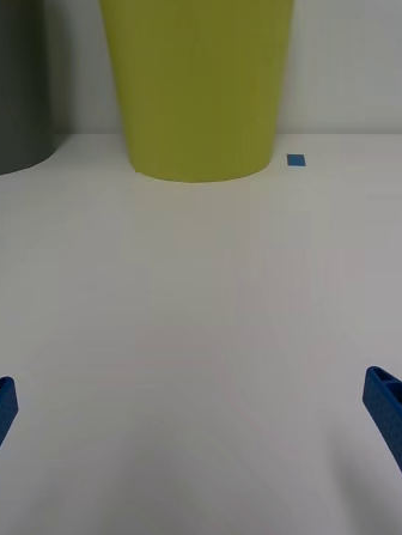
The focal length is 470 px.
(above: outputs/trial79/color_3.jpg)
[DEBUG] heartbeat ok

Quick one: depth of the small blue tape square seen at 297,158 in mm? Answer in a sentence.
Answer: The depth is 520 millimeters.
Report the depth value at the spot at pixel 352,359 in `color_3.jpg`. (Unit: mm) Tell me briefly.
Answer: Looks like 247 millimeters.
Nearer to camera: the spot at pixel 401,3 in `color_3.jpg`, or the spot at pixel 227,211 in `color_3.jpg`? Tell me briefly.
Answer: Should be the spot at pixel 227,211 in `color_3.jpg`.
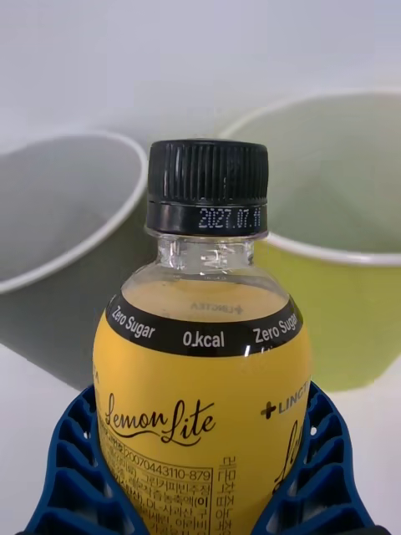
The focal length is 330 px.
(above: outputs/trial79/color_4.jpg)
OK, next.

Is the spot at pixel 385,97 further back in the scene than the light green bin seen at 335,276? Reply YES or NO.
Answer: YES.
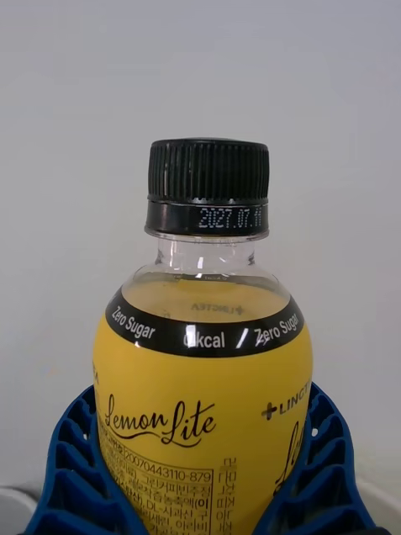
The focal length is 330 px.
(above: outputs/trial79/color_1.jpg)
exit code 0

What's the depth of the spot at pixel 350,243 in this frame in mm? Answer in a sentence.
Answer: I'd estimate 217 millimeters.
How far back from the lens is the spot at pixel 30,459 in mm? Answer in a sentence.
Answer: I'd estimate 265 millimeters.
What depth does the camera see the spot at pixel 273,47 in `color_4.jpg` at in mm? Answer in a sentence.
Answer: That's 270 millimeters.
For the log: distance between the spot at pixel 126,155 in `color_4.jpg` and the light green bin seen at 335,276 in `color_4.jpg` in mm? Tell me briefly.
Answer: Estimated: 211 millimeters.
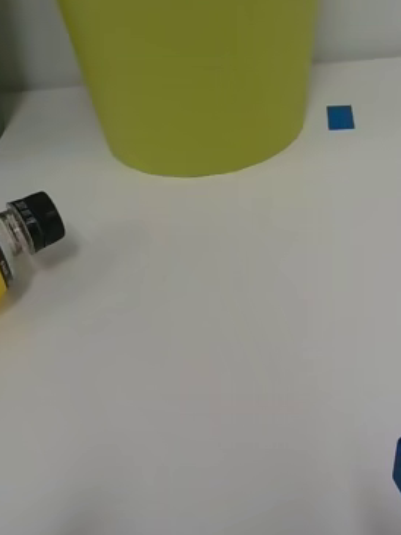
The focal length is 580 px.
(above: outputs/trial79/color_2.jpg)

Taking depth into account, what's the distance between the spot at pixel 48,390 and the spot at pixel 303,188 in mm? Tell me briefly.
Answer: Just about 210 millimeters.
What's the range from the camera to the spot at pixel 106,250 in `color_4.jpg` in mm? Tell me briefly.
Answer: 227 millimeters, roughly.
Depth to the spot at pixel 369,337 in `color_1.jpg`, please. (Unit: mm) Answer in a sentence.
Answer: That's 229 millimeters.
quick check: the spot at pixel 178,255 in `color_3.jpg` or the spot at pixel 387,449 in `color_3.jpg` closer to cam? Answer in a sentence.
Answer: The nearer one is the spot at pixel 387,449 in `color_3.jpg`.
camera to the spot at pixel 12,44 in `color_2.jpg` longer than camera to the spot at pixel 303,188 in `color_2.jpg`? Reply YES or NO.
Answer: YES.
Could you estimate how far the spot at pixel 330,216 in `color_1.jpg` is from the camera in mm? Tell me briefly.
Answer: About 214 millimeters.
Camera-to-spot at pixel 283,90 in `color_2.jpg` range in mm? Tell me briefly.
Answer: Roughly 389 millimeters from the viewpoint.
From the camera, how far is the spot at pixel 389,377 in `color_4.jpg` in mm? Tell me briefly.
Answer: About 347 millimeters.
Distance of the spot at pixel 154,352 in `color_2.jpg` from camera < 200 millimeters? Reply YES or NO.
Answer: NO.
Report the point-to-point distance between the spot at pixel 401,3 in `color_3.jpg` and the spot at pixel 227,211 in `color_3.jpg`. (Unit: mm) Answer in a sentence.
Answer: The distance is about 341 millimeters.
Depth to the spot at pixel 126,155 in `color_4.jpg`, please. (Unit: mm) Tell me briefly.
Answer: 297 millimeters or so.
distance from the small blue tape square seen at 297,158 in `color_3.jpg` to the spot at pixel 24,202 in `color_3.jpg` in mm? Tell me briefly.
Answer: approx 292 millimeters
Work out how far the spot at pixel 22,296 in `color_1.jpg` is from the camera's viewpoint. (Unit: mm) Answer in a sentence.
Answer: It's about 232 millimeters away.
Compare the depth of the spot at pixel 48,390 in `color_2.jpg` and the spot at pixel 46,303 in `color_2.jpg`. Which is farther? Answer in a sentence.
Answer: The spot at pixel 46,303 in `color_2.jpg` is more distant.
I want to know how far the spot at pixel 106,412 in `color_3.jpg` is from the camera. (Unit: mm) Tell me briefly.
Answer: 219 millimeters from the camera.
